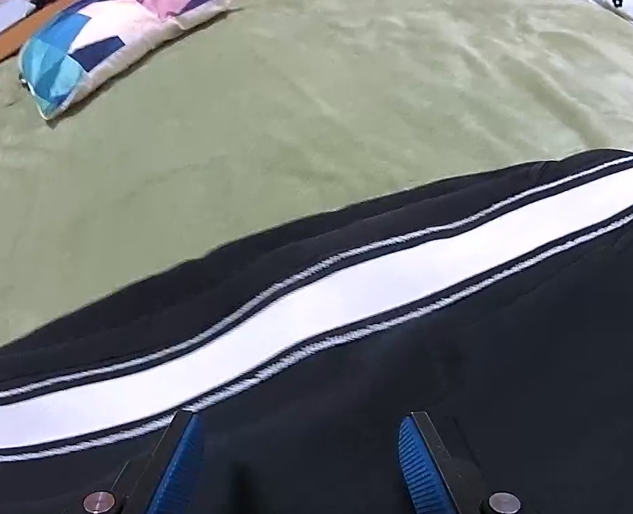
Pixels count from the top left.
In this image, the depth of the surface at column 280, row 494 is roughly 15 centimeters.
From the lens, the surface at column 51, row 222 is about 35 centimeters away.
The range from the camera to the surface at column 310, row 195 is 31 centimeters.
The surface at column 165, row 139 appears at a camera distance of 40 centimeters.
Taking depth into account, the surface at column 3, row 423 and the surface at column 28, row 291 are 14 centimeters apart.
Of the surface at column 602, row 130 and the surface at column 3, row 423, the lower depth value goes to the surface at column 3, row 423.
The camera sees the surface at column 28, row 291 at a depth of 30 centimeters.
